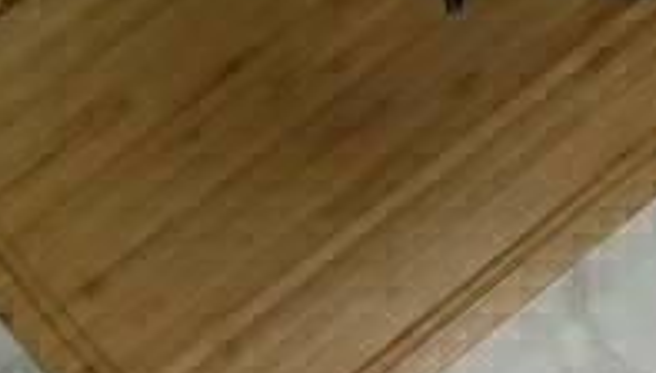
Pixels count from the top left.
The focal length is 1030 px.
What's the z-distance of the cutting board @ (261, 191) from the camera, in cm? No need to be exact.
roughly 46 cm

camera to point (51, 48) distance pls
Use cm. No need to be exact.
roughly 49 cm

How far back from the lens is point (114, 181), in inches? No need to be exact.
roughly 19 in

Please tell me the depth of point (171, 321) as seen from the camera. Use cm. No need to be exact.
roughly 46 cm

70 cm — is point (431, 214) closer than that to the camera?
yes

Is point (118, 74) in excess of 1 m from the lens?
no

